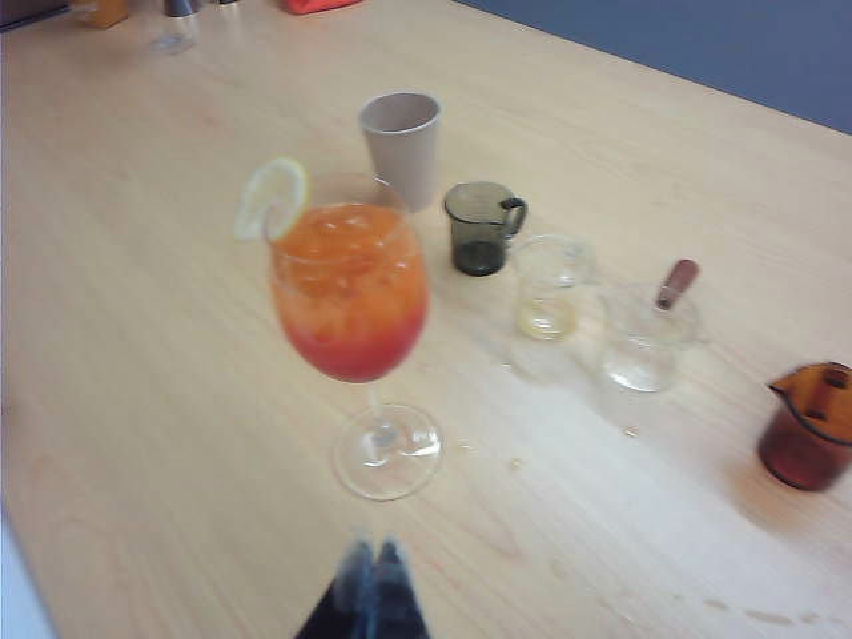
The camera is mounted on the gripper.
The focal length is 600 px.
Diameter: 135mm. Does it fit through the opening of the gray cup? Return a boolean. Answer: false
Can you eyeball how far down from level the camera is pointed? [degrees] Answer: 47°
